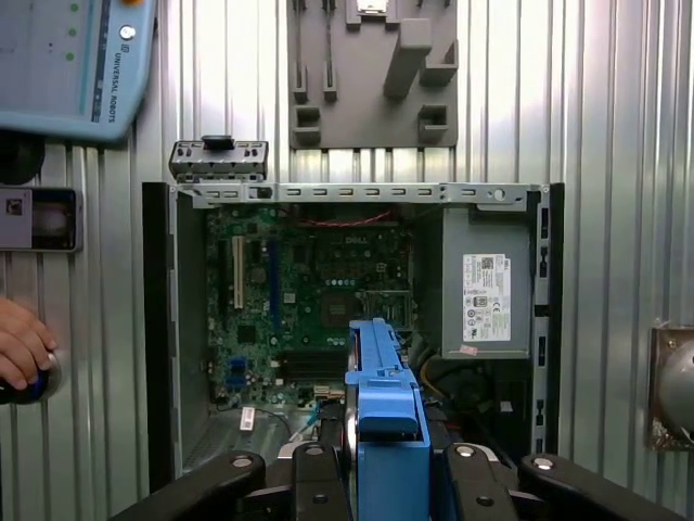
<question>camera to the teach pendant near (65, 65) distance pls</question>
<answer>Seen from the camera, the teach pendant near (65, 65) lies at a depth of 492mm.</answer>
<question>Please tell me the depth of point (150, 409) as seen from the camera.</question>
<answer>Looking through the camera, point (150, 409) is about 365mm away.</answer>
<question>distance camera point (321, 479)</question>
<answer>Point (321, 479) lies at roughly 98mm from the camera.</answer>
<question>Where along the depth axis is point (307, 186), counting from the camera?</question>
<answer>The image puts point (307, 186) at a depth of 360mm.</answer>
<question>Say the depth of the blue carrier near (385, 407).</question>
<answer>The blue carrier near (385, 407) has a depth from the camera of 127mm.</answer>
